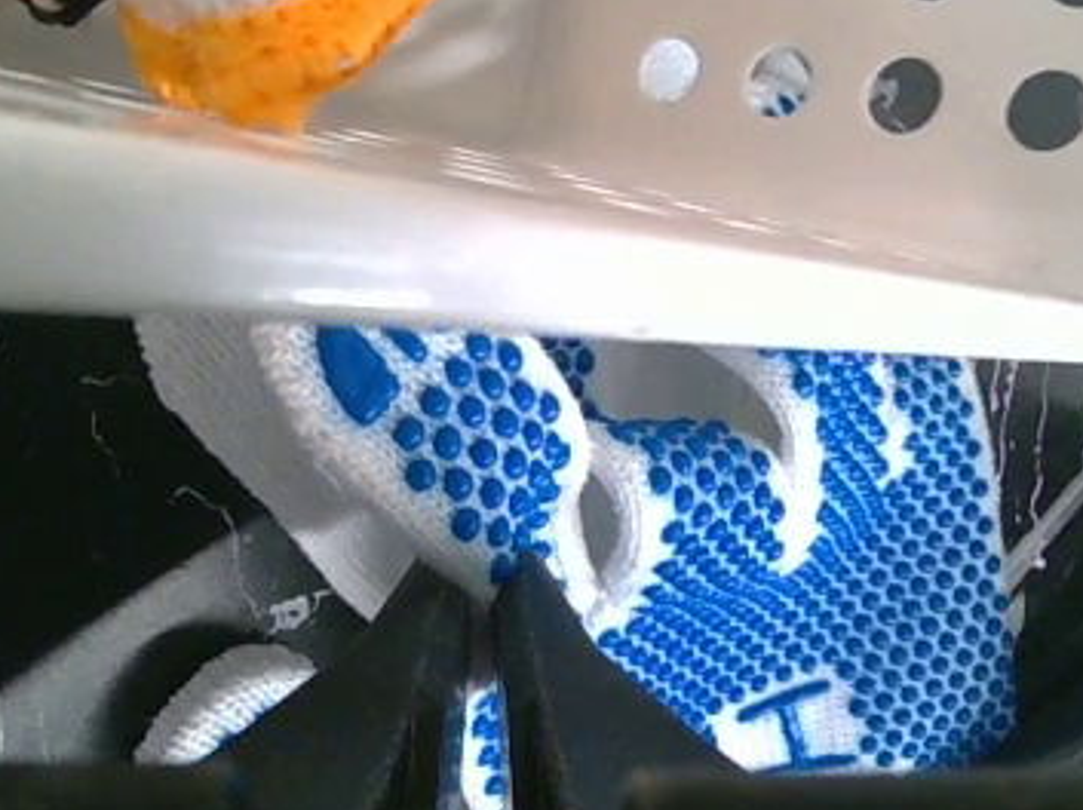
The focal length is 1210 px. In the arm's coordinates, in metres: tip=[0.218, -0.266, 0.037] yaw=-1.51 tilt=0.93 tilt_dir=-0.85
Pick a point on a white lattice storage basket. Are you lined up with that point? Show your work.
White lattice storage basket: pixel (839, 26)
Where the gripper would land if lowered vertically: (344, 512)
Error right in the image ~ 0.039 m
Error up in the image ~ 0.064 m
Image right, in the arm's axes = (cos(yaw), sin(yaw)) = (cos(-1.51), sin(-1.51)) = (0.061, -0.998)
Image up, in the arm's axes = (-sin(yaw), cos(yaw)) = (0.998, 0.061)
Move = error right * image right + error up * image up = 0.039 * (0.061, -0.998) + 0.064 * (0.998, 0.061) = (0.066, -0.035) m
Goal = tip + move = (0.218, -0.266) + (0.066, -0.035) = (0.284, -0.301) m
Distance to move = sqrt(0.066**2 + (-0.035)**2) = 0.075 m
Lined up (within 0.02 m)? 0.075 >= 0.02, so no
